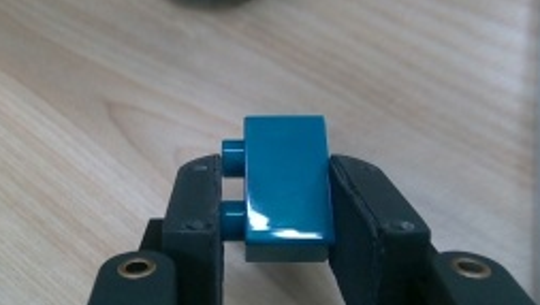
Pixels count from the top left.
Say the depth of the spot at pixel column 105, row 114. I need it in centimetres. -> It's roughly 15.3 centimetres from the lens.
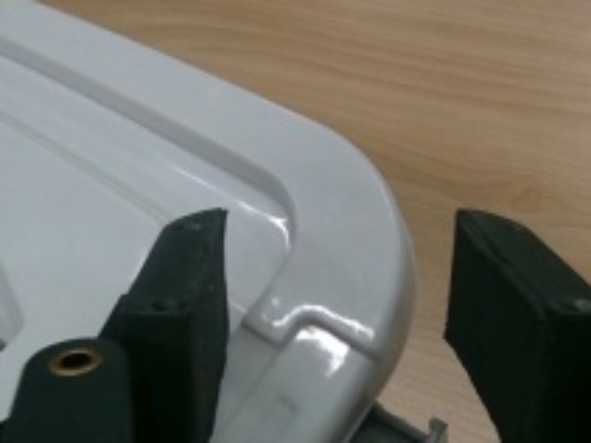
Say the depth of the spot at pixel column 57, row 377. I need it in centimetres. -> It's roughly 6.1 centimetres from the lens.
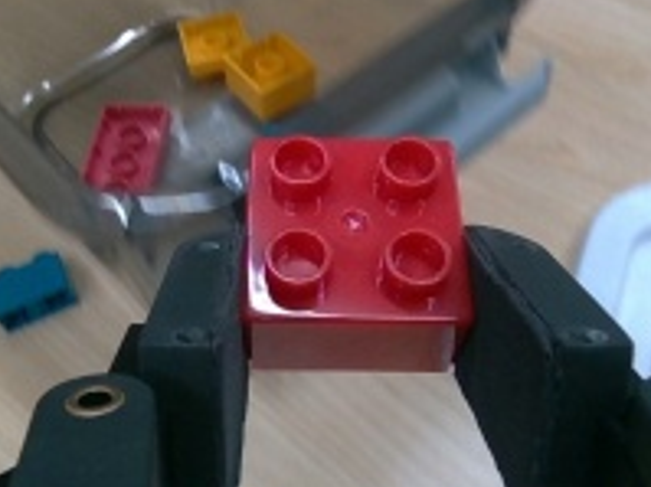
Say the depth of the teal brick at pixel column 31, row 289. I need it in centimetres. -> It's roughly 27.9 centimetres from the lens.
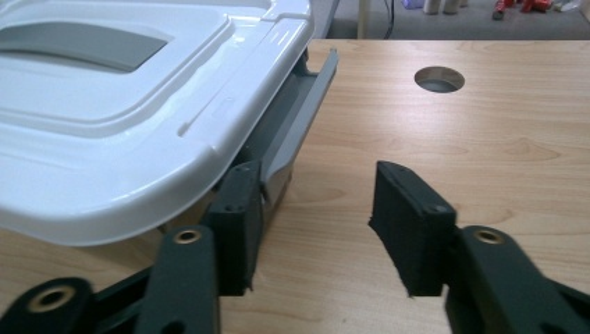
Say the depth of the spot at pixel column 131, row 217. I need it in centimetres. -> It's roughly 11.0 centimetres from the lens.
